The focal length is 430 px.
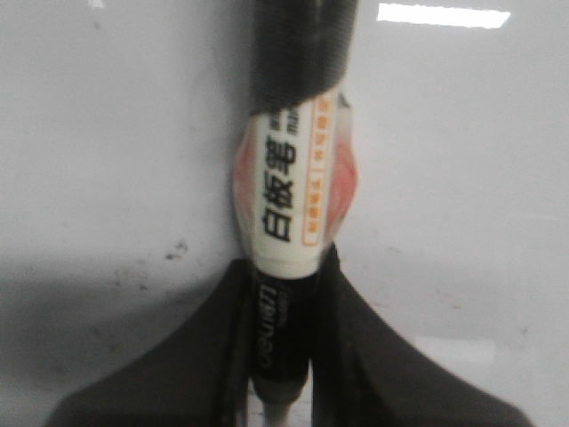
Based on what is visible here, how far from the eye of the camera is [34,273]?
4.89 inches

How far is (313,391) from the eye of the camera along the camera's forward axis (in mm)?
105

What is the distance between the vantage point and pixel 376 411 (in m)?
0.06

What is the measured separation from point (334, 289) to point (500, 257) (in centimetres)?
5.4

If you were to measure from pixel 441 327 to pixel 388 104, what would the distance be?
0.07 metres

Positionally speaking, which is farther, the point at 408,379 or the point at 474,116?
the point at 474,116

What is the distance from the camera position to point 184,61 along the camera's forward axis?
0.10 metres

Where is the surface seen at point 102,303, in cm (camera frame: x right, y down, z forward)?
(-5.3, 3.2, 12.8)

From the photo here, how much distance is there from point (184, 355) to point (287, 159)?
41mm

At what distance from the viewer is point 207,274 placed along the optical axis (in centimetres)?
12.4

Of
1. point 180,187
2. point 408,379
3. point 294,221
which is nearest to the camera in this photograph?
point 408,379

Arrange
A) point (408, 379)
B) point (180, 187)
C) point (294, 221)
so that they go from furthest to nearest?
point (180, 187) > point (294, 221) > point (408, 379)

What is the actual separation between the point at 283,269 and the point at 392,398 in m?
0.04

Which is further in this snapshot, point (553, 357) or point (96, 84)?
point (553, 357)

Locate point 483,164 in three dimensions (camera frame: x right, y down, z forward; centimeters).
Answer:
(5.0, -0.7, 11.0)

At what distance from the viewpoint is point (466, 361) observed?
0.13 meters

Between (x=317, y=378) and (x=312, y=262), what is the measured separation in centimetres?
2.6

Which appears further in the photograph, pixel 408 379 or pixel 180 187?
pixel 180 187

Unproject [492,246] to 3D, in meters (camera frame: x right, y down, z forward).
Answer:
(0.056, 0.014, 0.119)

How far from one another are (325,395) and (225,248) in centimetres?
4.8

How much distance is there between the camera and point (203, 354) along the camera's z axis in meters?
0.07

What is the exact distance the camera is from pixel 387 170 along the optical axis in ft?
0.36

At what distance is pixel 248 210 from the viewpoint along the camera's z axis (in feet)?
0.32
